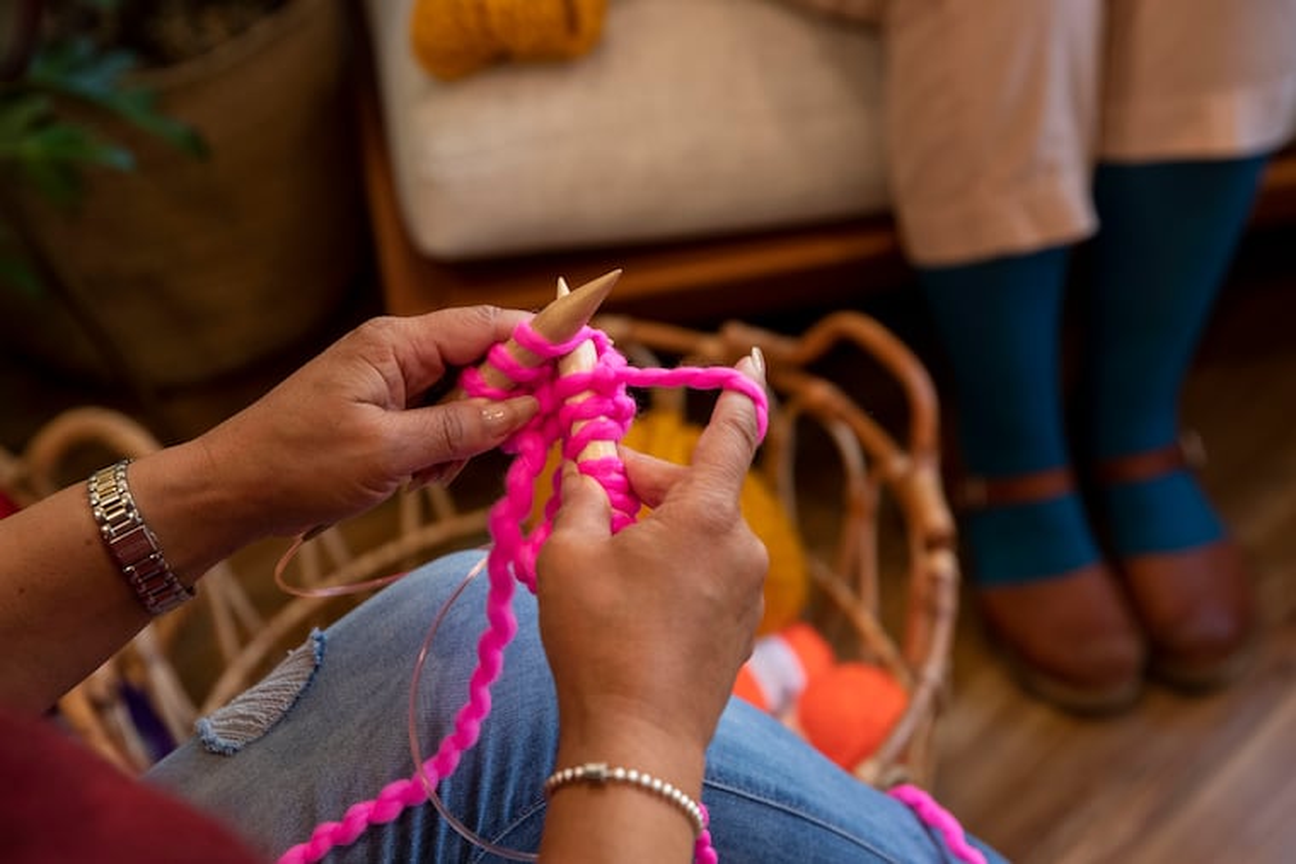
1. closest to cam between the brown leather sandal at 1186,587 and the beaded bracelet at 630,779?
the beaded bracelet
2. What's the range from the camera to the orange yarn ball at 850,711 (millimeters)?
~1000 millimeters
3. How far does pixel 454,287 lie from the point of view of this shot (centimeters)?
~113.0 centimeters
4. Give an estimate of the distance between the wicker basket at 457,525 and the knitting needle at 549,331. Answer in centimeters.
~39.8 centimeters
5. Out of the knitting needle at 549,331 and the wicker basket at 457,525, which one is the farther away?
the wicker basket
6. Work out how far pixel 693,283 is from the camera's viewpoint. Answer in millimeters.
~1136 millimeters
